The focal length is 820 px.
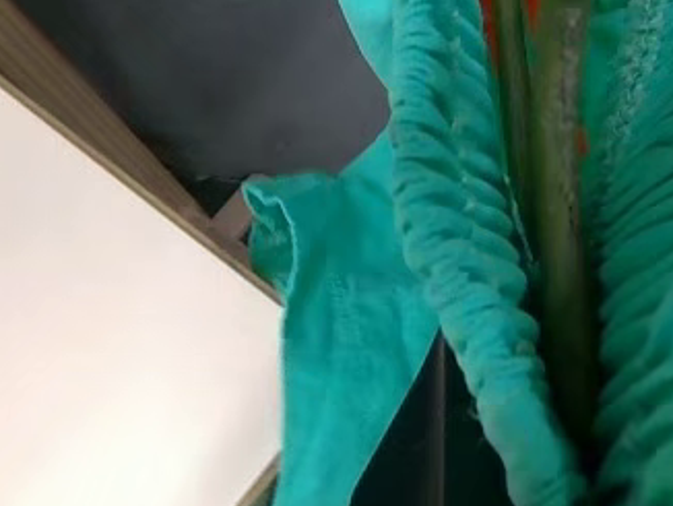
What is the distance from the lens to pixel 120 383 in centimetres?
27.4

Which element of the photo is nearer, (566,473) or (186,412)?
(566,473)

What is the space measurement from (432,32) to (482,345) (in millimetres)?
31

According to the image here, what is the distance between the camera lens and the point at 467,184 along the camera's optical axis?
71 millimetres

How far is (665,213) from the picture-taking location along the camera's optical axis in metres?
0.070

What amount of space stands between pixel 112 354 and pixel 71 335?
0.016 meters

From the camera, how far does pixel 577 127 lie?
3.24 inches

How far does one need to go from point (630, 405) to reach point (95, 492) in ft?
0.758

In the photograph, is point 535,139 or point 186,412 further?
point 186,412

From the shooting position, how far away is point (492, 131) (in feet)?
0.256

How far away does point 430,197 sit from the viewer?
0.228 ft

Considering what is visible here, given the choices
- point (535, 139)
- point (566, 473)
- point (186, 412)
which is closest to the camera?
point (566, 473)

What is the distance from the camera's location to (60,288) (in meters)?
0.289

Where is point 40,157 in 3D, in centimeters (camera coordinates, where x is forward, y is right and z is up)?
(30.8, -10.5, 3.4)

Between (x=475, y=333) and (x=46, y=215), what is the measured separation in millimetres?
261

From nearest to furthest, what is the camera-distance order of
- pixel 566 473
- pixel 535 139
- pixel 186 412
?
pixel 566 473, pixel 535 139, pixel 186 412

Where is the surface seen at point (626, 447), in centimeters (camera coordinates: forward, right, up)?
(6.0, 2.2, -1.5)

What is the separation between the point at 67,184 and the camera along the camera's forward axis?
0.302 metres

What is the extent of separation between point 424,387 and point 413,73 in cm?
2.9

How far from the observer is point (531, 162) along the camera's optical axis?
0.081 meters

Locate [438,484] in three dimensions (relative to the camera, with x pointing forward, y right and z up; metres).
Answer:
(0.063, 0.008, -0.018)
